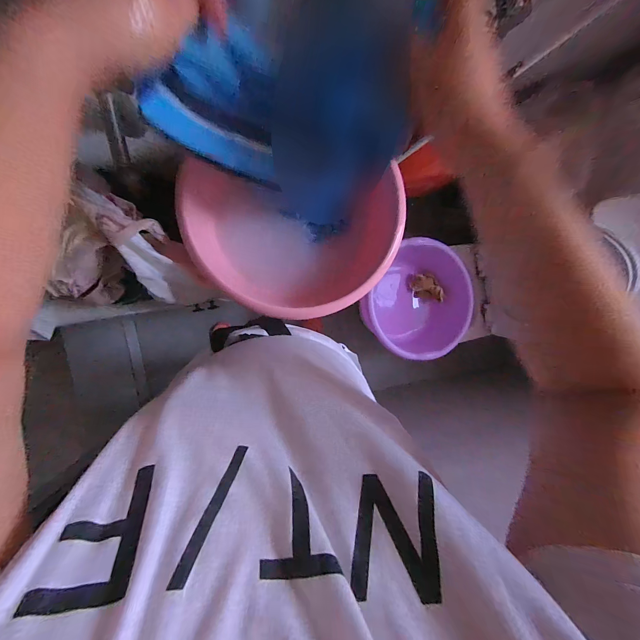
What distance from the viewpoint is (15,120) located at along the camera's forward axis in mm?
175

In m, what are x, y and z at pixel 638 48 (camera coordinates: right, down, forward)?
(0.683, -0.582, 0.643)

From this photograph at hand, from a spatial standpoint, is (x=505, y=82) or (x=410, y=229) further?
(x=410, y=229)

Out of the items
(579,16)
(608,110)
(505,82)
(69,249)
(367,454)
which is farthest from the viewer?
(608,110)

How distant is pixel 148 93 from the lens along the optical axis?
0.769 ft

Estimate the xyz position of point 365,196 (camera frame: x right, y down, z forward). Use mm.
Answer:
(82, -226, 548)

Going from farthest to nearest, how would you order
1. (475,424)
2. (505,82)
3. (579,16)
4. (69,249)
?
(475,424) → (505,82) → (579,16) → (69,249)

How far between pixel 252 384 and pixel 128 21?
0.955 feet

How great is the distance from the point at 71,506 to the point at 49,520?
0.42 inches

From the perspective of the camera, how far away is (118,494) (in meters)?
0.190

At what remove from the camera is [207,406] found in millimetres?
266

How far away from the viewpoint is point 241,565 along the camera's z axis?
6.69 inches

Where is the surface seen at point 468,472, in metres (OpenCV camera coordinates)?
(0.599, 0.618, 1.214)

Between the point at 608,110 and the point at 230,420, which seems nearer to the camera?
the point at 230,420

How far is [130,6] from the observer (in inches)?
7.55

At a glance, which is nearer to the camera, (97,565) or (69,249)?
(97,565)

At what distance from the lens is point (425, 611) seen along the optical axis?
16.1 centimetres

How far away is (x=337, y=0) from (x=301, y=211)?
28.7cm

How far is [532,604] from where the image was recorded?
0.497 ft

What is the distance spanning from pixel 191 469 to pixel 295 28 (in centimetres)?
56.0

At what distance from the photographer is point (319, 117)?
496mm

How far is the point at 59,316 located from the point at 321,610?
0.612 meters

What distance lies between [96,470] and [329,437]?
0.167 meters
